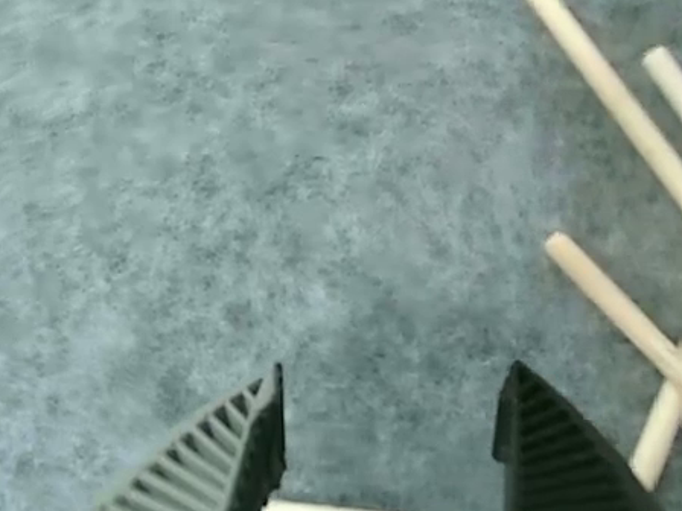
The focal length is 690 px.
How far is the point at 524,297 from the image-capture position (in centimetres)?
15.8

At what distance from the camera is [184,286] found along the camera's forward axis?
16.5cm

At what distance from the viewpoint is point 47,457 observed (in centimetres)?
16.3

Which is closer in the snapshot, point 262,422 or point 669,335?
point 262,422

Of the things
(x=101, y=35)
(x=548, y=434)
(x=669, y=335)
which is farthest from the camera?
(x=101, y=35)

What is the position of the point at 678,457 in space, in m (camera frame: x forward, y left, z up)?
(0.151, -0.075, -0.045)

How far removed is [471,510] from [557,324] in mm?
47

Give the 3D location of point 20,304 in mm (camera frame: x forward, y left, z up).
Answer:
(168, 77, -12)

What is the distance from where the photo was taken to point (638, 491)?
9.1cm

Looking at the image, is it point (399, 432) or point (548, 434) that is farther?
point (399, 432)

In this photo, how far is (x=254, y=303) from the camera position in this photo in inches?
6.43

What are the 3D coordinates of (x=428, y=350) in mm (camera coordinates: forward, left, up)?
(159, -20, -22)

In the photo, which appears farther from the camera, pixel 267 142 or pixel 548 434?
pixel 267 142

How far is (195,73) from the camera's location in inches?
6.79

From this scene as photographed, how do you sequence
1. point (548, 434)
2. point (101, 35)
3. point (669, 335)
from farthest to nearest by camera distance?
point (101, 35), point (669, 335), point (548, 434)

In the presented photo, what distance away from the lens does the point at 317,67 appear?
0.17 m

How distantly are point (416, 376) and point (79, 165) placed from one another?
3.80 inches

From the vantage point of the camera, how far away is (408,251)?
16.2cm

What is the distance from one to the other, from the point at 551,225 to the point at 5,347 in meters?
0.13

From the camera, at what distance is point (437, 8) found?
170mm

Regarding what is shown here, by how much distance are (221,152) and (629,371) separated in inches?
4.28

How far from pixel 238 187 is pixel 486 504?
0.09 meters

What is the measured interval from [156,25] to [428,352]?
105mm
